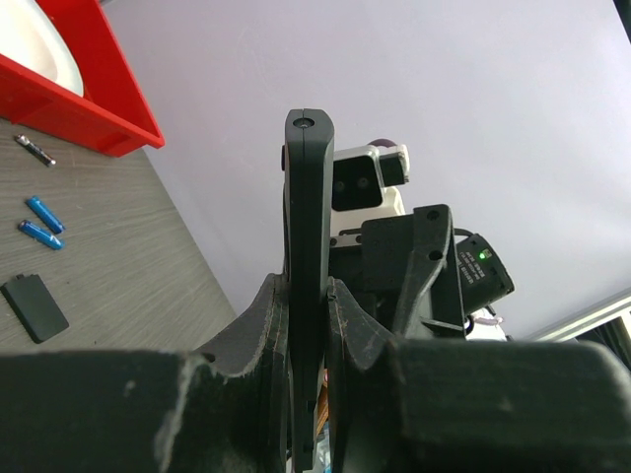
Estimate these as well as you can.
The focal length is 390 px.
Please tell me the depth of the point at [615, 269] as seen from the camera. (Unit: millimetres)
788 millimetres
Please tell me the depth of the point at [309, 266] as seen from the camera. (Unit: millimetres)
115 millimetres
Please tell me the depth of the remote control at [308, 237] as seen from the camera. (Unit: millimetres)
111 millimetres
